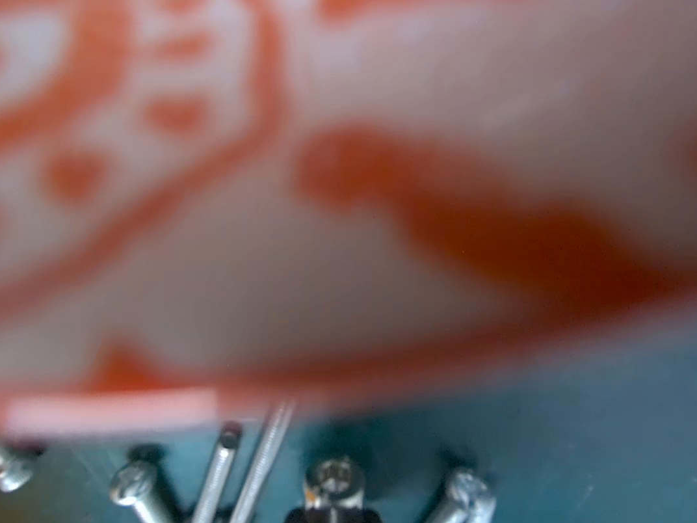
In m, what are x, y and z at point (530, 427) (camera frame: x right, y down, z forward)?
(0.036, 0.031, 0.088)

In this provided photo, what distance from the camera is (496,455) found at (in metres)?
0.092

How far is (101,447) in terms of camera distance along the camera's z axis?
9.4 cm

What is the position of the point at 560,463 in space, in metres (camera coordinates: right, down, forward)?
(0.044, 0.040, 0.092)

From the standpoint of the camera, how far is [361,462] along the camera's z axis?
93 mm

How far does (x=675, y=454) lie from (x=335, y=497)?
0.225 ft

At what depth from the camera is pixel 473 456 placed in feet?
0.302

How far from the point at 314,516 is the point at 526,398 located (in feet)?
0.156

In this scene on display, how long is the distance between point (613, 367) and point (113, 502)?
11.5cm

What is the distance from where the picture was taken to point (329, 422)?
0.089m

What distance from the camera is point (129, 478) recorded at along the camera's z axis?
0.096m

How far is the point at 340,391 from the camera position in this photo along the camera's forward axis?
0.085 m

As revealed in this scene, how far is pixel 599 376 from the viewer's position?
0.083 m

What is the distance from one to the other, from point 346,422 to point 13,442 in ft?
0.255

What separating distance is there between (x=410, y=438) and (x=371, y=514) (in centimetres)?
1.6

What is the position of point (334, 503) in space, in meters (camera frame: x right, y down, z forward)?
(-0.003, 0.045, 0.085)

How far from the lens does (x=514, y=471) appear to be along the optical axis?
0.308 feet
